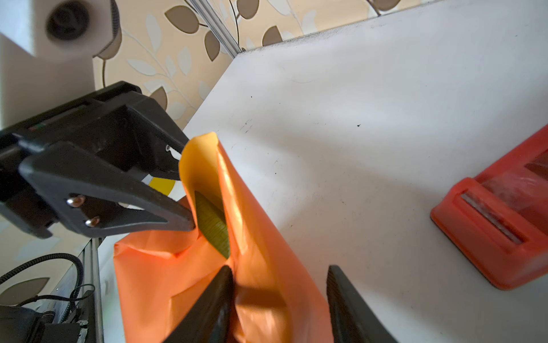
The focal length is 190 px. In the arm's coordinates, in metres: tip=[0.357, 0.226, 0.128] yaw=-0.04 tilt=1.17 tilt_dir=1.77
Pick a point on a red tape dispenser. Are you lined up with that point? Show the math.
Red tape dispenser: pixel (489, 215)
Spot straight below the gripper: (278, 276)
Error right in the picture ~ 0.105 m
Error up in the picture ~ 0.026 m
Picture right, in the arm's axes = (cos(yaw), sin(yaw)) = (cos(-0.04), sin(-0.04)) = (0.999, -0.040)
Picture up, in the arm's axes = (-sin(yaw), cos(yaw)) = (0.040, 0.999)
Move = error right * picture right + error up * picture up = 0.105 * (0.999, -0.040) + 0.026 * (0.040, 0.999) = (0.106, 0.022) m
New position = tip + move = (0.357, 0.226) + (0.106, 0.022) = (0.463, 0.248) m
Distance to move = sqrt(0.106**2 + 0.022**2) = 0.108 m
Lined up (within 0.02 m)? 0.108 >= 0.02, so no
